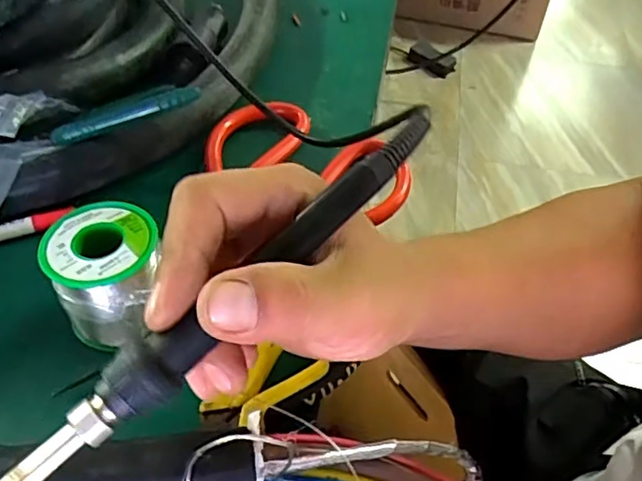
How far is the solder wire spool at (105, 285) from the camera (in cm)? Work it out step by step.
Edges: (105, 200), (105, 351)
True size across the view: about 7.6 cm
Size in the image = 351 - 200 = 151 px
Focal length: about 590 px
Distance = focal length * true size / size in the image = 590 * 7.6 / 151 = 29.7 cm
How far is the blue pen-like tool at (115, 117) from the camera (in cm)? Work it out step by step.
Edges: (50, 138), (197, 87)
True size across the view: about 9.5 cm
Size in the image = sqrt((197 - 50)^2 + (138 - 87)^2) = 156 px
Distance = focal length * true size / size in the image = 590 * 9.5 / 156 = 35.9 cm
